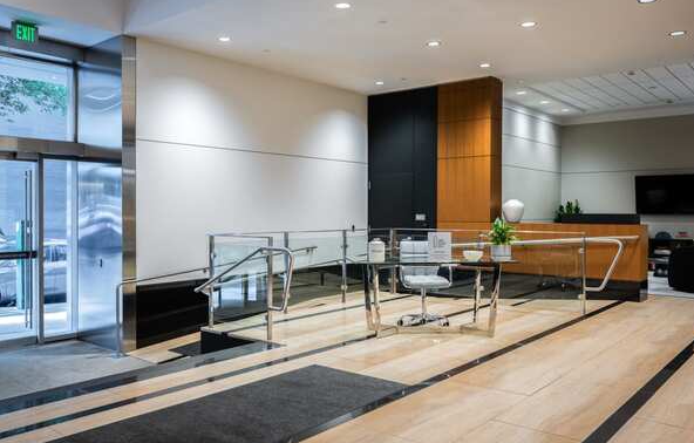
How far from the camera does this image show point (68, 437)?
306 cm

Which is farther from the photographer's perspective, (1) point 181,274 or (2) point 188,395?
(1) point 181,274

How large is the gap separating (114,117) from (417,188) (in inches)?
187

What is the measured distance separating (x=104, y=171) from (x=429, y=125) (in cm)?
493

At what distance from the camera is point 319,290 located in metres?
6.50

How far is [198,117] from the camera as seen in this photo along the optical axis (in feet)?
24.5

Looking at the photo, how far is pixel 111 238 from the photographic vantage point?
6.88 metres

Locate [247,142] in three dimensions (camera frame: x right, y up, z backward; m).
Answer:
(-1.36, 1.09, -8.09)

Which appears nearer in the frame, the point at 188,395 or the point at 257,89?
the point at 188,395

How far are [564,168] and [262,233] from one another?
29.1 feet

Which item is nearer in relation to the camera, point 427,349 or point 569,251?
point 427,349

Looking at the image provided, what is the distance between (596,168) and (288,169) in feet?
27.4

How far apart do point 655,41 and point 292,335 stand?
213 inches

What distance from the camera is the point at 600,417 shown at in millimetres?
3349

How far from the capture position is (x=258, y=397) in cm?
368

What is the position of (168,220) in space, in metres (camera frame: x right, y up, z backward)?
(-2.18, 0.01, -7.18)

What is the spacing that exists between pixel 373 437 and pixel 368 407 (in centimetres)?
44

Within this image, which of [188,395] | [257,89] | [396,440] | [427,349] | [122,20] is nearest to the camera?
[396,440]

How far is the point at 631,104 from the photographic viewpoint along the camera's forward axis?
41.7ft

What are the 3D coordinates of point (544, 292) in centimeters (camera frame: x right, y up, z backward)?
(229, -82, -687)

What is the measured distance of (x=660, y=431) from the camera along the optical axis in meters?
3.15

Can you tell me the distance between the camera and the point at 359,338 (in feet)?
17.3

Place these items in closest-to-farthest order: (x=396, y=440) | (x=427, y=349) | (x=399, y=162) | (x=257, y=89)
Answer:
(x=396, y=440), (x=427, y=349), (x=257, y=89), (x=399, y=162)
